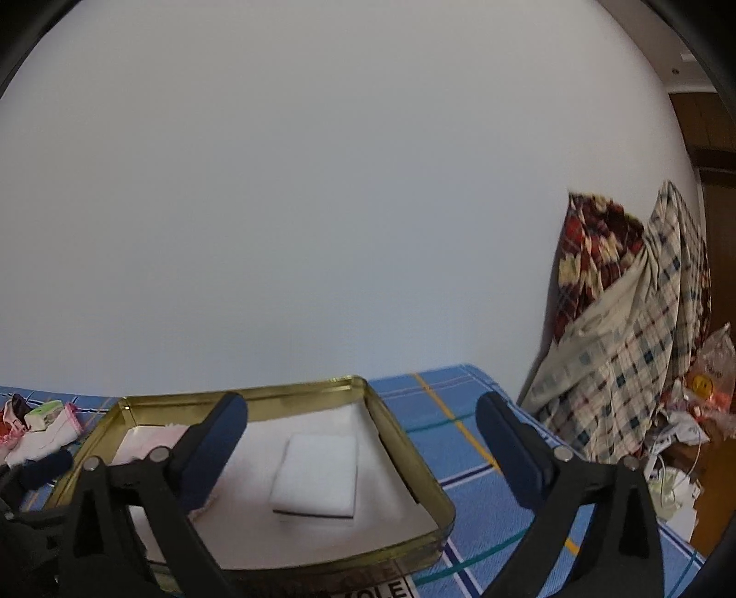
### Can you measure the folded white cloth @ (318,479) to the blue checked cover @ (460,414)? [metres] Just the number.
0.178

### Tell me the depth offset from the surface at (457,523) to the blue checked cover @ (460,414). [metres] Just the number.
0.132

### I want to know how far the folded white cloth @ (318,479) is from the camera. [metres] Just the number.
0.165

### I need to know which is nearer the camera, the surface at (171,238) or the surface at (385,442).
surface at (385,442)

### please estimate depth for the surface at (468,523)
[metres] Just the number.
0.145

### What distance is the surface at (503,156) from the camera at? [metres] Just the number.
0.334

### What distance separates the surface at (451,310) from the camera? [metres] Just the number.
0.373

